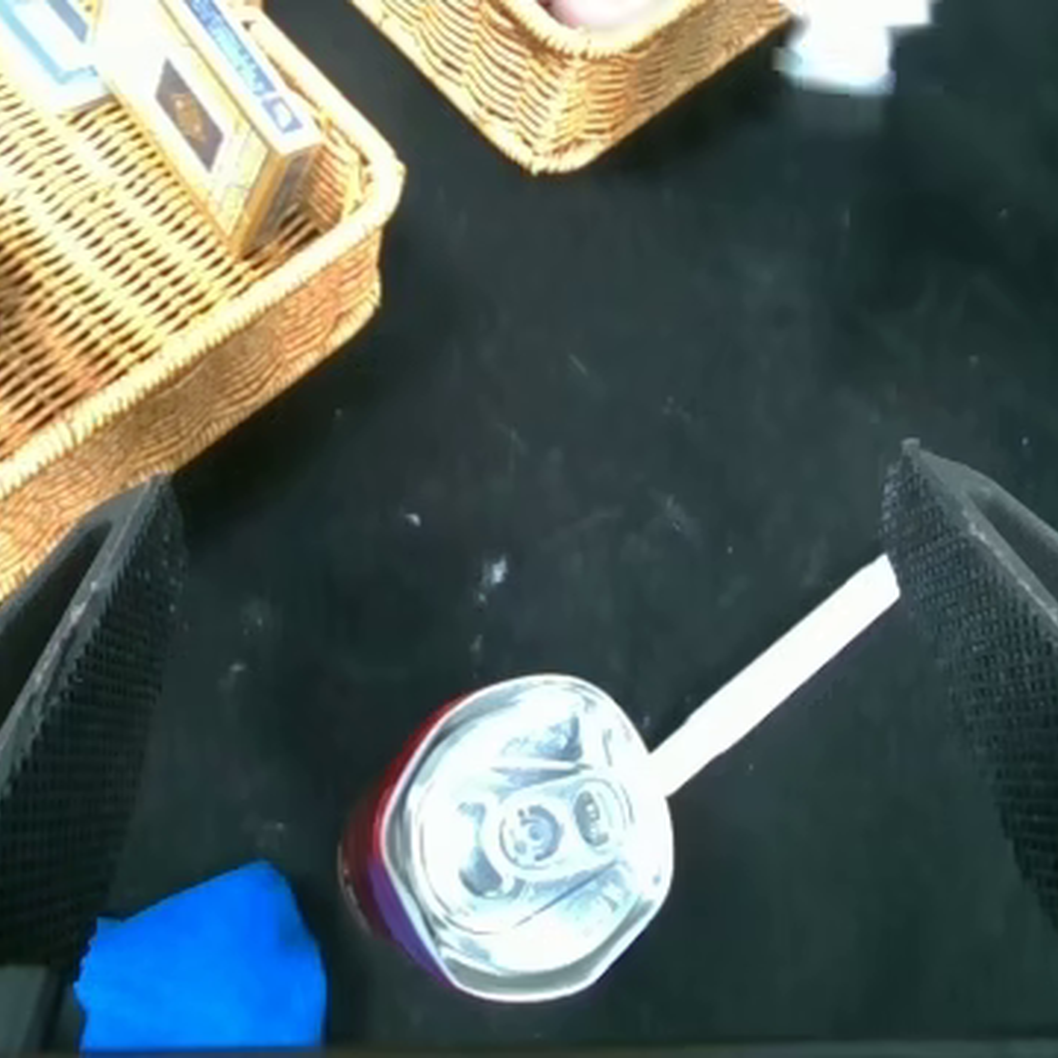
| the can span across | 5.1 centimetres. |
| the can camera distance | 16.4 centimetres. |
